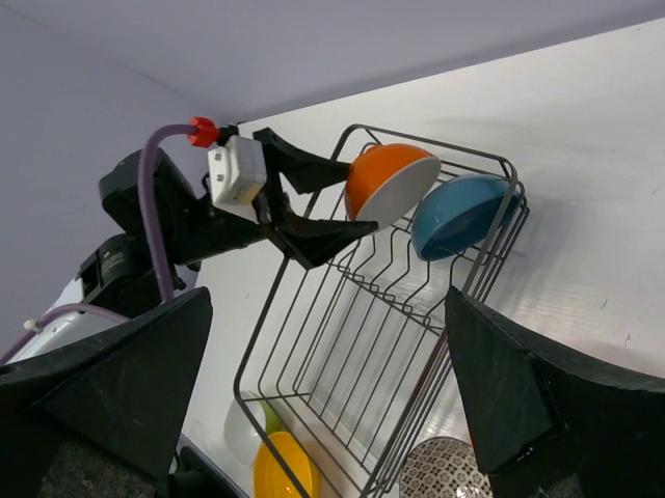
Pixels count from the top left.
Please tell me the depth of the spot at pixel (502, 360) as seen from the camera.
9.4 centimeters
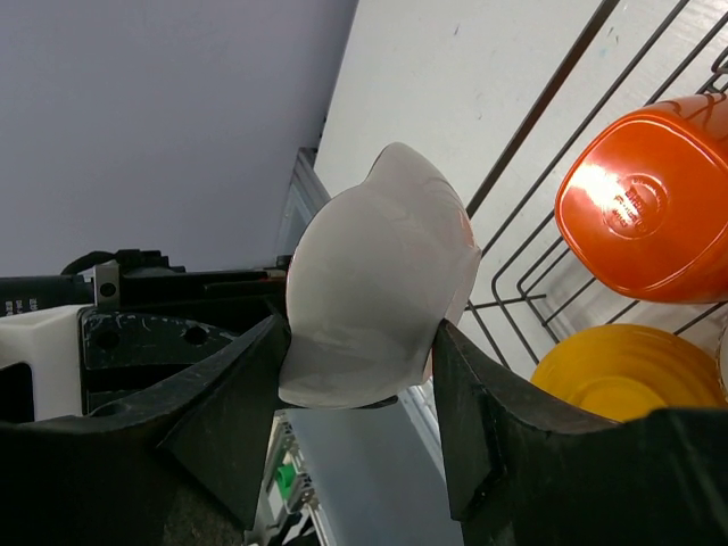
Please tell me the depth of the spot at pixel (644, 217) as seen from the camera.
21.7 centimeters
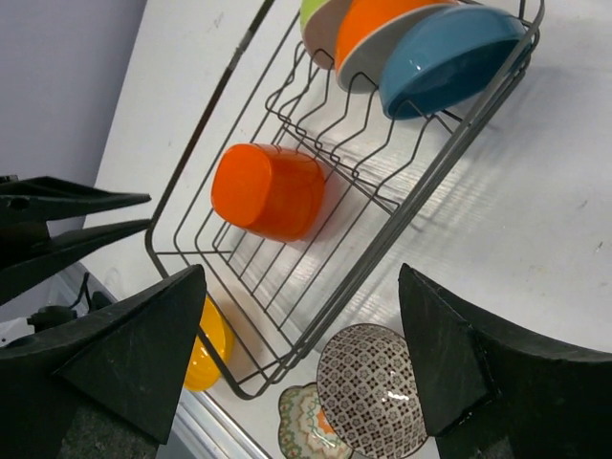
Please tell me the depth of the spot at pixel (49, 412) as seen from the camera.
6.3 centimeters
